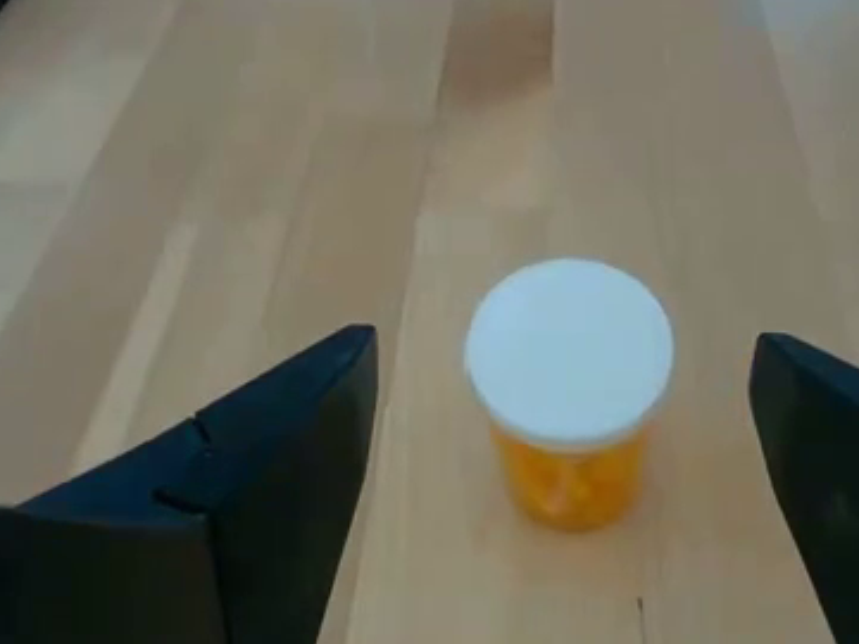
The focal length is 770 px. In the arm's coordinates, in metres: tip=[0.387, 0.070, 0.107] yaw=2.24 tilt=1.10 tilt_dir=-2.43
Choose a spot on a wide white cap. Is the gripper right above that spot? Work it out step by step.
Wide white cap: at (572, 343)
Going straight down, the gripper lands at: (579, 617)
Gap right in the picture ≈ 0.002 m
Gap up in the picture ≈ 0.037 m
Picture right, in the arm's axes = (cos(yaw), sin(yaw)) = (cos(2.24), sin(2.24)) = (-0.620, 0.784)
Picture up, in the arm's axes = (-sin(yaw), cos(yaw)) = (-0.784, -0.620)
Move = gap right × picture right + gap up × picture up = 0.002 × (-0.620, 0.784) + 0.037 × (-0.784, -0.620) = (-0.030, -0.021) m
New position = tip + move = (0.387, 0.070) + (-0.030, -0.021) = (0.357, 0.049) m
Length of the move = √((-0.030)² + (-0.021)²) = 0.037 m
Lined up (within 0.02 m)? 0.037 ≥ 0.02, so no
